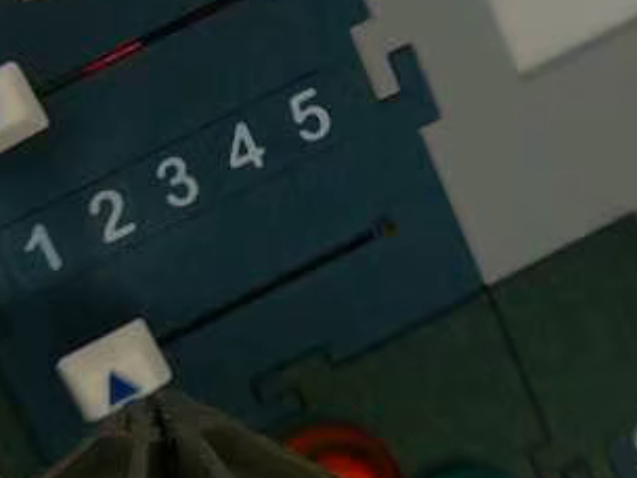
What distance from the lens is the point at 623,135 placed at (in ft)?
0.69

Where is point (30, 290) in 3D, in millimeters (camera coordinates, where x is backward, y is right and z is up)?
(-172, -56, -10)

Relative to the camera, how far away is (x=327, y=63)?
0.19 meters

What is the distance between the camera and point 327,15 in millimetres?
187

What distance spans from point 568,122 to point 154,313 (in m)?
0.10

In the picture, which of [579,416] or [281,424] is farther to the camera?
[579,416]

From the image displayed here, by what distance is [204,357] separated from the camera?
0.18 m

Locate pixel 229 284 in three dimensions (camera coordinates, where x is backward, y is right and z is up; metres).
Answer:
(-0.185, -0.018, -0.009)

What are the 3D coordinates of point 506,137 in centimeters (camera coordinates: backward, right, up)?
(-20.2, 3.7, 2.1)

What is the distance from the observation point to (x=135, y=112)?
0.18 meters

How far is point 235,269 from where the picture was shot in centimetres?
18.6

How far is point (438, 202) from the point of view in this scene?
0.652 feet

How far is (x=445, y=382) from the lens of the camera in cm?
20.3

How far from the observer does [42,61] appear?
16.9 cm

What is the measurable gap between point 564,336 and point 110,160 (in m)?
0.10

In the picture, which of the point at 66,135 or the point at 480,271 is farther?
the point at 480,271

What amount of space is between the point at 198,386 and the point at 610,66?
0.356 feet

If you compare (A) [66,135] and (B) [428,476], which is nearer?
(A) [66,135]

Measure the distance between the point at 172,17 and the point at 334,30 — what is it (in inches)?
1.28

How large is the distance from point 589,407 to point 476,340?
31mm
